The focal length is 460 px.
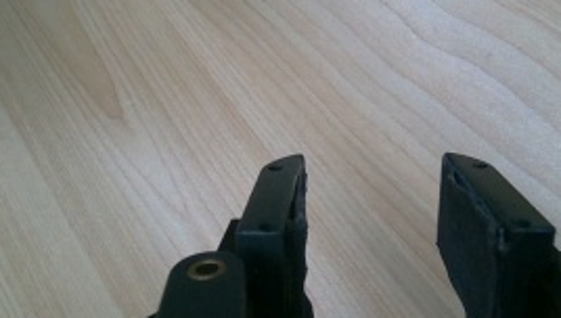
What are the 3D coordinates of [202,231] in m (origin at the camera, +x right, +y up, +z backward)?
(-0.027, -0.026, -0.165)

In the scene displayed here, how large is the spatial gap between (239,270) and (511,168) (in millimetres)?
109

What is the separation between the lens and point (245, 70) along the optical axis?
179 mm

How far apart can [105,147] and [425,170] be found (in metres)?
0.123

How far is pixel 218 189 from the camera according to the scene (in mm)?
168

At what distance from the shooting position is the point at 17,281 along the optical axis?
0.596 ft

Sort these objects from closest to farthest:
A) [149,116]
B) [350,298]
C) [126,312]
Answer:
[350,298], [126,312], [149,116]

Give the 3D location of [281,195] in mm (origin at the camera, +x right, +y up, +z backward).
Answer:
(0, -7, -84)

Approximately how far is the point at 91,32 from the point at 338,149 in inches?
4.85

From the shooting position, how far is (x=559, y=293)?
0.202ft

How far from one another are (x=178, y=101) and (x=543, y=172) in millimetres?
135

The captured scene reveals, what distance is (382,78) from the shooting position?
0.163 meters

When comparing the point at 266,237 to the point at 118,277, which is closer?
the point at 266,237

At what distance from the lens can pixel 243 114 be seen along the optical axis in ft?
0.571

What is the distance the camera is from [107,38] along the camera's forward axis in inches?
8.00

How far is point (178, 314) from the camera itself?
0.061 m

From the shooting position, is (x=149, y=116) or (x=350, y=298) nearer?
(x=350, y=298)

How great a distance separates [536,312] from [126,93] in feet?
0.553

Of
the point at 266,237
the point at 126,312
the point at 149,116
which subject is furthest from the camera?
the point at 149,116

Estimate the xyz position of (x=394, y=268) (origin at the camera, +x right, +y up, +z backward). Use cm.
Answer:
(3.7, -3.5, -14.3)

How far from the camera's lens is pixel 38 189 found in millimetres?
191

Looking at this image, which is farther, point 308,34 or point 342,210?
point 308,34

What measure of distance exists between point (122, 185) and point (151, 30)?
0.066 m
